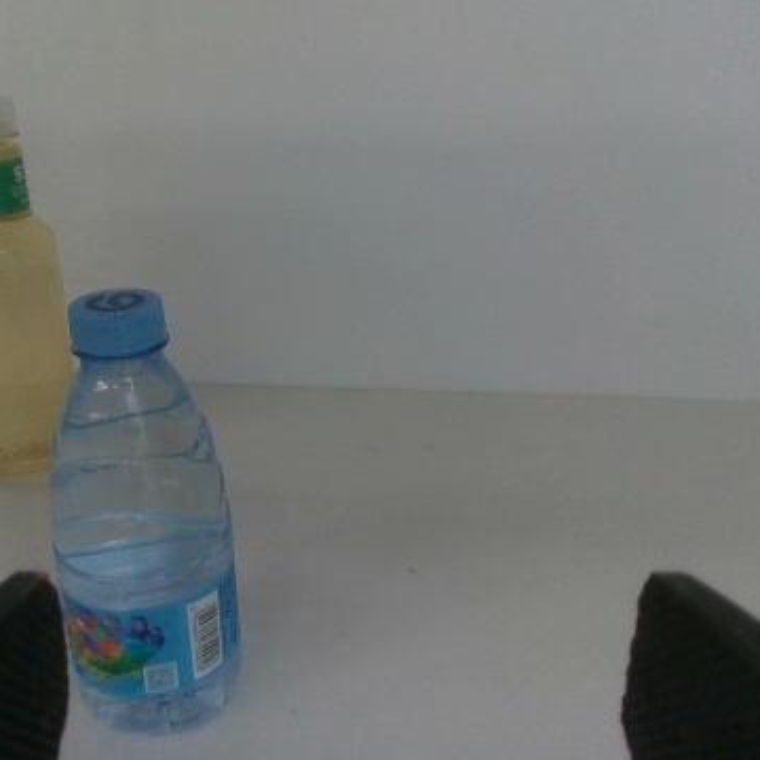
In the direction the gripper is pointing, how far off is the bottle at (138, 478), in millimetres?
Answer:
Approx. 187 mm.
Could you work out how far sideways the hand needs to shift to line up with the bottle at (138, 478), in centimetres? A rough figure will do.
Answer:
Left: 6 cm.
